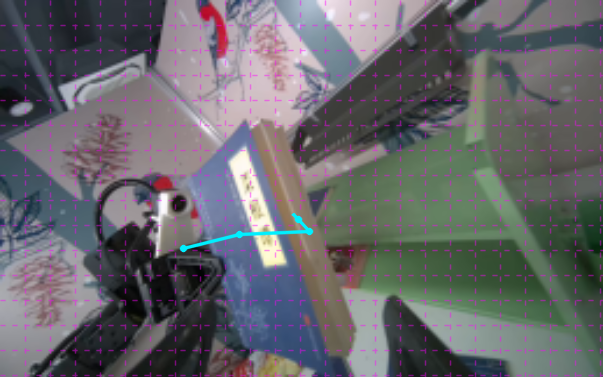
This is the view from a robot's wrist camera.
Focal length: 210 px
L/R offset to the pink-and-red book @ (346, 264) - 108 mm right
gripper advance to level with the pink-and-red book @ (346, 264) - 314 mm
